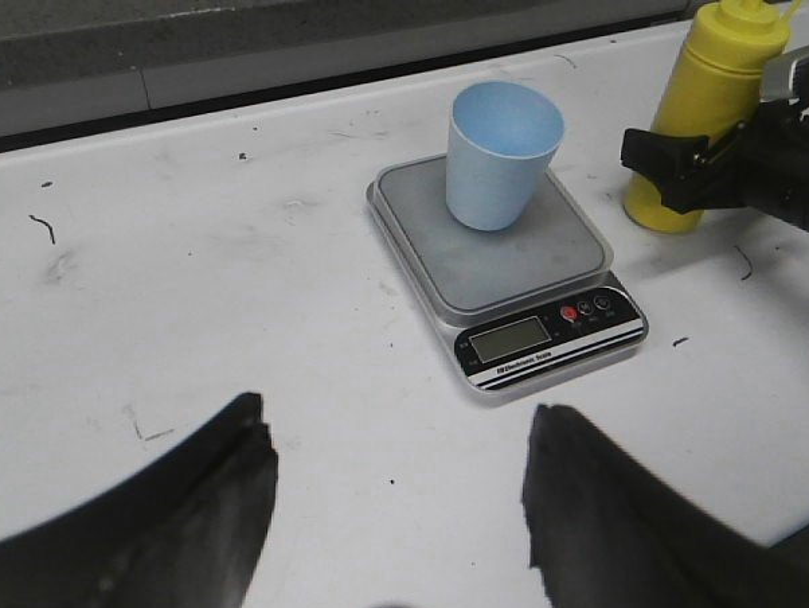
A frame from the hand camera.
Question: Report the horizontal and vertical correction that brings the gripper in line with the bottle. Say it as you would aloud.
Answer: Twenty-one centimetres right / eight centimetres up

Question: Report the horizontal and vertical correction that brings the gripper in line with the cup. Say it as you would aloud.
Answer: Seven centimetres right / two centimetres up

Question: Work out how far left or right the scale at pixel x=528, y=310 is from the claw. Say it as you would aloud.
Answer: Eight centimetres right

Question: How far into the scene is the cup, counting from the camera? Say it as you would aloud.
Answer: Forty-six centimetres

